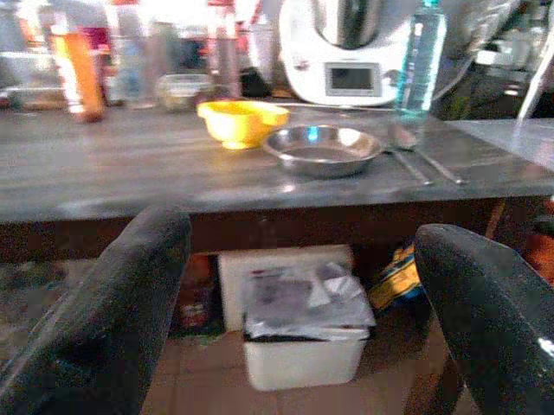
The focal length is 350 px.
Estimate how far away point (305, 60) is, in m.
0.771
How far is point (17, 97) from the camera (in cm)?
74.0
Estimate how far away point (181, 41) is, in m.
0.895
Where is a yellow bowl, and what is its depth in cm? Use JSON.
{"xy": [241, 124], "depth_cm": 49.4}
